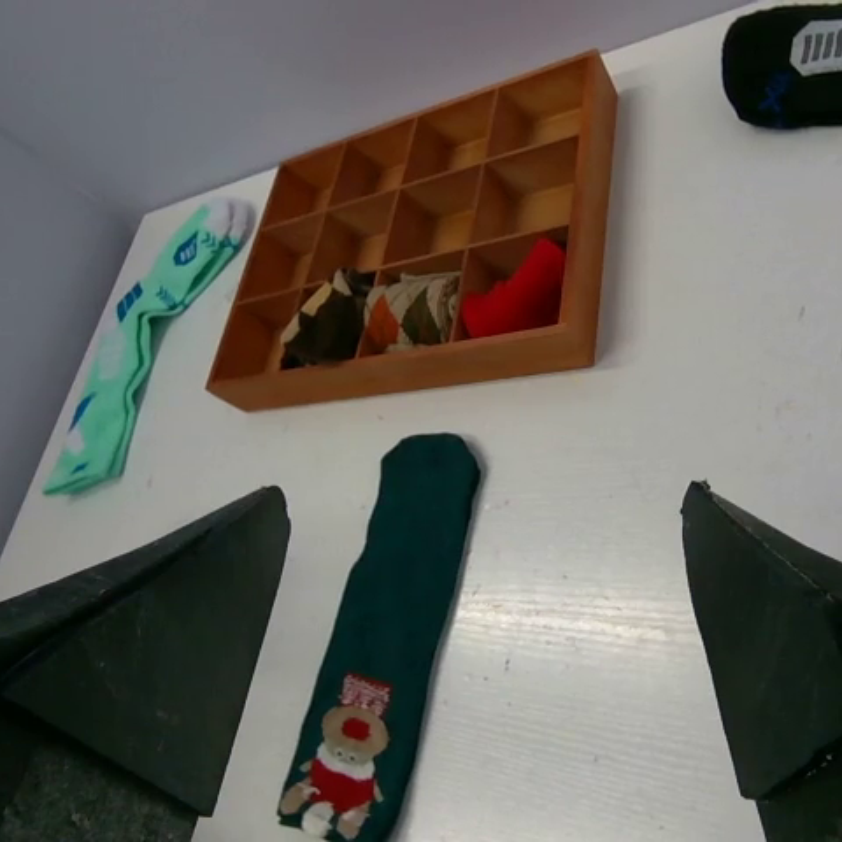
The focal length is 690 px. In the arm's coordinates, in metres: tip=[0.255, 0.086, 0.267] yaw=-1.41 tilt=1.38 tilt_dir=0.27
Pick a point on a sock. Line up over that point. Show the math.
Sock: pixel (356, 753)
Going straight down, the gripper lands at: (744, 658)
Gap right in the picture ≈ -0.236 m
Gap up in the picture ≈ -0.044 m
Picture right, in the arm's axes = (cos(yaw), sin(yaw)) = (cos(-1.41), sin(-1.41)) = (0.160, -0.987)
Picture up, in the arm's axes = (-sin(yaw), cos(yaw)) = (0.987, 0.160)
Move = gap right * picture right + gap up * picture up = -0.236 * (0.160, -0.987) + (-0.044) * (0.987, 0.160) = (-0.081, 0.226) m
Goal = tip + move = (0.255, 0.086) + (-0.081, 0.226) = (0.174, 0.312) m
Distance to move = sqrt((-0.081)^2 + 0.226^2) = 0.240 m
Lined up to begin with (within 0.02 m)? 0.240 >= 0.02, so no
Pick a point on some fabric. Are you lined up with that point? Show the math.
Fabric: pixel (411, 311)
Going straight down, the gripper lands at: (744, 658)
Gap right in the picture ≈ -0.188 m
Gap up in the picture ≈ 0.245 m
Picture right, in the arm's axes = (cos(yaw), sin(yaw)) = (cos(-1.41), sin(-1.41)) = (0.160, -0.987)
Picture up, in the arm's axes = (-sin(yaw), cos(yaw)) = (0.987, 0.160)
Move = gap right * picture right + gap up * picture up = -0.188 * (0.160, -0.987) + 0.245 * (0.987, 0.160) = (0.212, 0.225) m
Goal = tip + move = (0.255, 0.086) + (0.212, 0.225) = (0.467, 0.311) m
Distance to move = sqrt(0.212^2 + 0.225^2) = 0.309 m
Lined up (within 0.02 m)? 0.309 >= 0.02, so no
